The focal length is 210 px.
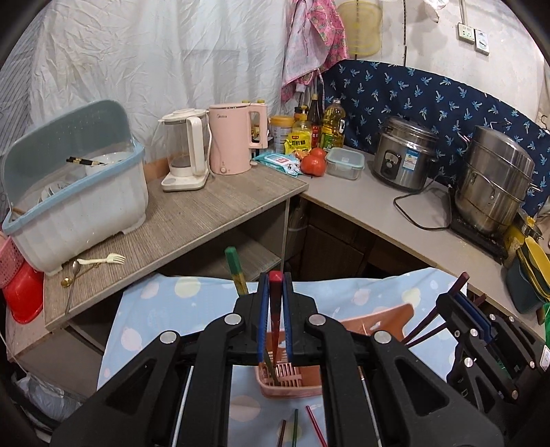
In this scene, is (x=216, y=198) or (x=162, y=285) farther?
(x=216, y=198)

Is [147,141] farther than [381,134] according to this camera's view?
No

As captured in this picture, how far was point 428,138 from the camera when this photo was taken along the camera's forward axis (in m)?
0.576

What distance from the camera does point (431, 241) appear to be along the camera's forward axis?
488 millimetres

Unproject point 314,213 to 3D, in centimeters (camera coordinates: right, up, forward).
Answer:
(15.4, 3.8, 82.9)

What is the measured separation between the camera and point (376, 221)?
556 millimetres

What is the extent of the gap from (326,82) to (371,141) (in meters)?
0.428

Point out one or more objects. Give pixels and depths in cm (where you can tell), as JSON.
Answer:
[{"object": "red chopstick", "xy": [275, 279], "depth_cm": 11.3}, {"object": "pink utensil basket", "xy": [280, 385]}, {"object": "grey bench", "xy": [213, 203], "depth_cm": 54.0}, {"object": "blue spotted cloth", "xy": [192, 303], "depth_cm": 34.9}]

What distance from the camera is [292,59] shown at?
0.798 metres

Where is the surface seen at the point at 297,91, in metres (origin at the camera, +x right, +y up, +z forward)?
(0.117, 0.690, 0.958)

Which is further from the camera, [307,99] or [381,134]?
[307,99]

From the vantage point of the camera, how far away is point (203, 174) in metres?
0.613

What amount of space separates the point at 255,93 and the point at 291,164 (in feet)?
1.279

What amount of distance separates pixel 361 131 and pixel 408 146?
0.482 m

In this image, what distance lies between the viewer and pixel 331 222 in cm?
78.7

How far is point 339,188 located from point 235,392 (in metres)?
0.656

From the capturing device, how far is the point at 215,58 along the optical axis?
0.596 m

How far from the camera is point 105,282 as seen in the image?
305 mm
